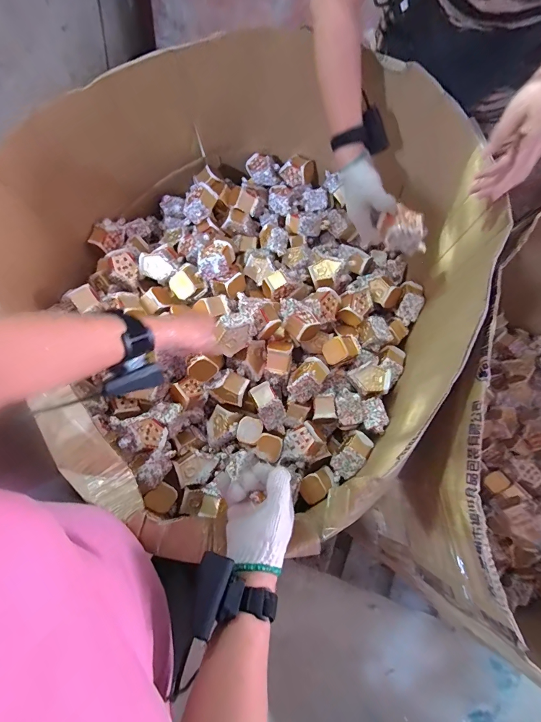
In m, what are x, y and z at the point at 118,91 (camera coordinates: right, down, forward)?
(-0.282, -0.500, 0.618)

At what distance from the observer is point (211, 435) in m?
0.677

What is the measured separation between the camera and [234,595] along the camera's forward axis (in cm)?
33.8

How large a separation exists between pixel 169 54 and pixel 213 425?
0.698 meters

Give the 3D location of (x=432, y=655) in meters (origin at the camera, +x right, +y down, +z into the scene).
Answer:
(0.538, 0.975, 1.104)

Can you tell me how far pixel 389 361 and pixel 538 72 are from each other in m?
0.485

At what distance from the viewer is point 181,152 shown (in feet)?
2.626

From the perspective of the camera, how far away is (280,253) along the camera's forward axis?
798mm

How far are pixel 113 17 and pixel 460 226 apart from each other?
6.988ft

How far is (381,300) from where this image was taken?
744mm

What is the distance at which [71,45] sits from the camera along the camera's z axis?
1281 mm

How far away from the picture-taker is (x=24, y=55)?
3.757 feet

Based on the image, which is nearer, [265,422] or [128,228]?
[265,422]

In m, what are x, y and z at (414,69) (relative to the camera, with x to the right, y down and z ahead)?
(0.261, -0.526, 0.602)

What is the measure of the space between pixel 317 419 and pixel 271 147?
73.5 centimetres

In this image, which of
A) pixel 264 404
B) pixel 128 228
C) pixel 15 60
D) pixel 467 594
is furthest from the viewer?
pixel 15 60

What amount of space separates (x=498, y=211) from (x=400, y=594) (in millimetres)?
1043

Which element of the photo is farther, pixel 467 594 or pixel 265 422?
pixel 265 422

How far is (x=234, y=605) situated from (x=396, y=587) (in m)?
0.897

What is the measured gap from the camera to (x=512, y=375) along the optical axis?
1044mm

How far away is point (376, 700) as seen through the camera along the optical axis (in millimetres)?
1200

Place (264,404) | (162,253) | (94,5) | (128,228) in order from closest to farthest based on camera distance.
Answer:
(264,404)
(162,253)
(128,228)
(94,5)

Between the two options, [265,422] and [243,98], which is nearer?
[265,422]
